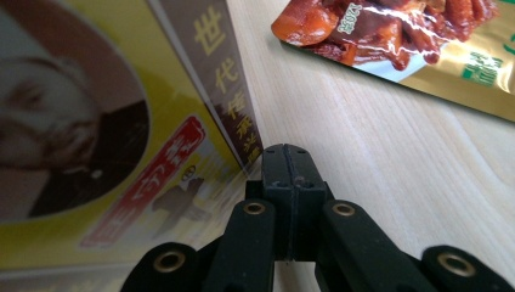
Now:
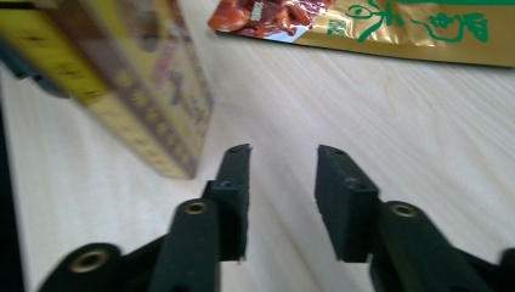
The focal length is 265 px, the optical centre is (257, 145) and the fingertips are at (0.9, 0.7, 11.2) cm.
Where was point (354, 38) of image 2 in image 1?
[510, 94]
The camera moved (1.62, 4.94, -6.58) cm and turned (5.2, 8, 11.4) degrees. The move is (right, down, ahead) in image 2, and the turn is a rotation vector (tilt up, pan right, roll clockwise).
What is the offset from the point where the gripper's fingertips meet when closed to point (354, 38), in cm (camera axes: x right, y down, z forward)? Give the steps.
In image 1: (510, 94)
Lens distortion: small
Without the rotation = (510, 94) rotated by (-5.2, -8, -11.4) degrees = (433, 83)
Disparity in x = 433 − 354 = 79 px
Pixels from centre = 433 − 257 = 176 px
Depth = (focal length × move right − pixels from centre × move ahead) / disparity = (265 × 1.62 − 176 × (-6.58)) / 79 = (429.3 − (-1158.08)) / 79 = 1587.38 / 79 = 20.1 cm
Right of the camera = (x − centre x) × depth / focal length = (354 − 257) × 20.1 / 265 = 7.4 cm
Down from the camera = (y − centre y) × depth / focal length = (38 − 145) × 20.1 / 265 = -8.1 cm
Offset = (right, down, depth) − fingertips = (7.4, -8.1, 20.1) − (0.9, 0.7, 11.2) = (6.5, -8.8, 8.9) cm
Would the fingertips close on that exact spot? no
